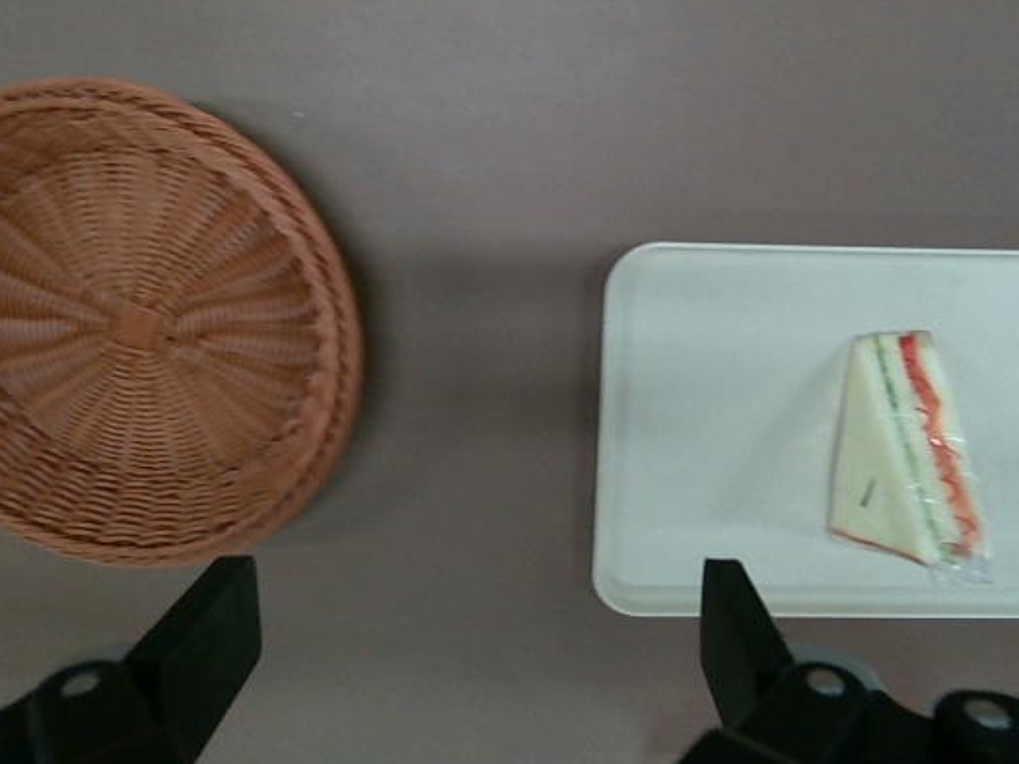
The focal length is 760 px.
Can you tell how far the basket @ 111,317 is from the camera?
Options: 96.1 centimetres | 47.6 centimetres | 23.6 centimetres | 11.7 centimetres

47.6 centimetres

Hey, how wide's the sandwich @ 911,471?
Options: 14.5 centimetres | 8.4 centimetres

8.4 centimetres

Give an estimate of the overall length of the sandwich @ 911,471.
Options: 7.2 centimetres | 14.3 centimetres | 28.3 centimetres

14.3 centimetres

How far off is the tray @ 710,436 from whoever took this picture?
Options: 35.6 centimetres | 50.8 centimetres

50.8 centimetres

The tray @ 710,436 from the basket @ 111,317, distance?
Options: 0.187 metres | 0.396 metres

0.396 metres

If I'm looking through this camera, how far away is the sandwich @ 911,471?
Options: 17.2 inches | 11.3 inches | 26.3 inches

17.2 inches

